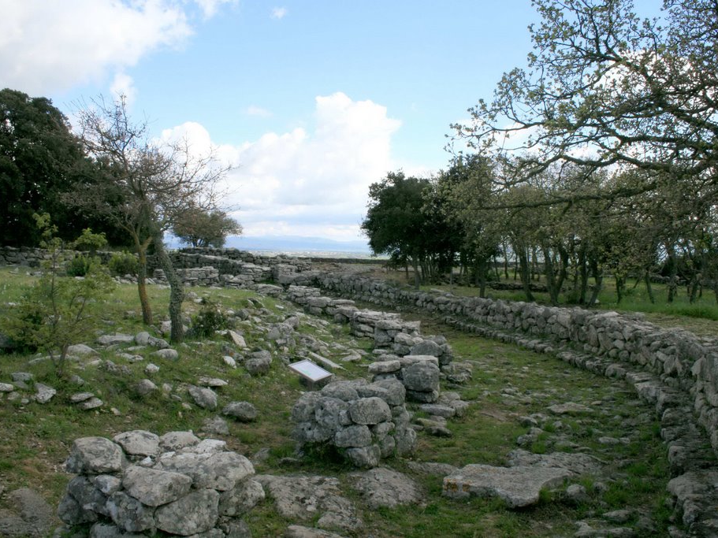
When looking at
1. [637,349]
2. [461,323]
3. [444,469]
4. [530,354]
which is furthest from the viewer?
[461,323]

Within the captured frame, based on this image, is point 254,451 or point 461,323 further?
point 461,323

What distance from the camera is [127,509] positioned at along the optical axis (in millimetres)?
5060

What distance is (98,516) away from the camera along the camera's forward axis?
529 cm

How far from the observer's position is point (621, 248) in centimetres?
1247

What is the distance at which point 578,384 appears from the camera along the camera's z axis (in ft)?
42.7

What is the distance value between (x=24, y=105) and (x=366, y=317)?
2654 centimetres

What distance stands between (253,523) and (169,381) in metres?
4.88

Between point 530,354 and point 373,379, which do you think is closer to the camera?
point 373,379

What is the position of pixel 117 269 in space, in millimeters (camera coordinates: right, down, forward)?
(-12232, 41, 28526)

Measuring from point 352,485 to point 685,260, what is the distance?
23656 mm

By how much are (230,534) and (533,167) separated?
10.5 m

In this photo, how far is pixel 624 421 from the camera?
9.95 meters

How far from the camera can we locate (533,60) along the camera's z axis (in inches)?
473

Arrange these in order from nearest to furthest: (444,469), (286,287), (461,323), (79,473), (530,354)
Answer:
(79,473) → (444,469) → (530,354) → (461,323) → (286,287)

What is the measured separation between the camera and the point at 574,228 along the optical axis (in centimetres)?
1265

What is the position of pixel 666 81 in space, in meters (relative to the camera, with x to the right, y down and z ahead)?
(5.46, -3.33, 9.73)

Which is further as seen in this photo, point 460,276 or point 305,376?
point 460,276

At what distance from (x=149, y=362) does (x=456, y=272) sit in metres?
35.5

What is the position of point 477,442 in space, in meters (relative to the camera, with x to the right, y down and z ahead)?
(1.94, 2.85, 9.09)

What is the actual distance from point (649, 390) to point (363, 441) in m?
6.77

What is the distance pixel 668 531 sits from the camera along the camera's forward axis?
227 inches

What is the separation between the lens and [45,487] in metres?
6.41
